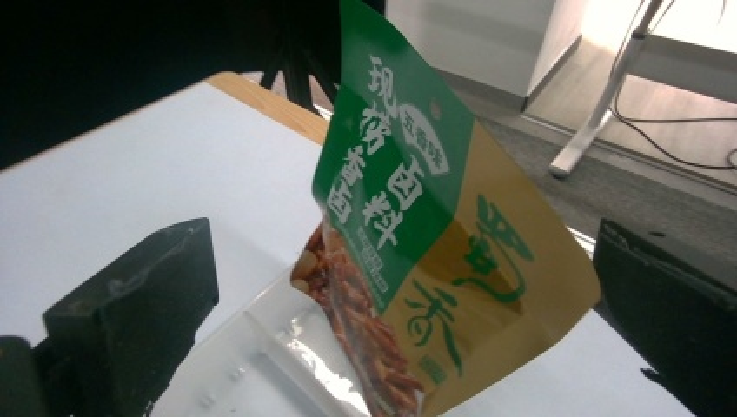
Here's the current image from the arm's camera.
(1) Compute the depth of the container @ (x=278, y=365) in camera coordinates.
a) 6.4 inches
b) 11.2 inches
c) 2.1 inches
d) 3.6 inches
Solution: b) 11.2 inches
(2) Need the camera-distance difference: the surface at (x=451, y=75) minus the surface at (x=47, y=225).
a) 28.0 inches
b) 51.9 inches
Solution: b) 51.9 inches
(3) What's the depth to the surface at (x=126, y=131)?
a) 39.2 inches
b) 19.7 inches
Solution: b) 19.7 inches
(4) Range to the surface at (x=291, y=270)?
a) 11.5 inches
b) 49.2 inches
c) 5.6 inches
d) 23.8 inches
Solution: a) 11.5 inches
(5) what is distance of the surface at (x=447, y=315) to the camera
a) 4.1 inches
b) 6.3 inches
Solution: b) 6.3 inches
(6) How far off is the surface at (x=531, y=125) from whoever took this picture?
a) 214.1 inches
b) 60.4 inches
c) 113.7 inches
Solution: b) 60.4 inches
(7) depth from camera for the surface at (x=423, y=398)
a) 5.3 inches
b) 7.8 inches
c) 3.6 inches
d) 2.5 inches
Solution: b) 7.8 inches
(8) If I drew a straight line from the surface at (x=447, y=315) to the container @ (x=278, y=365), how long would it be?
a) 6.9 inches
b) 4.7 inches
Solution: a) 6.9 inches
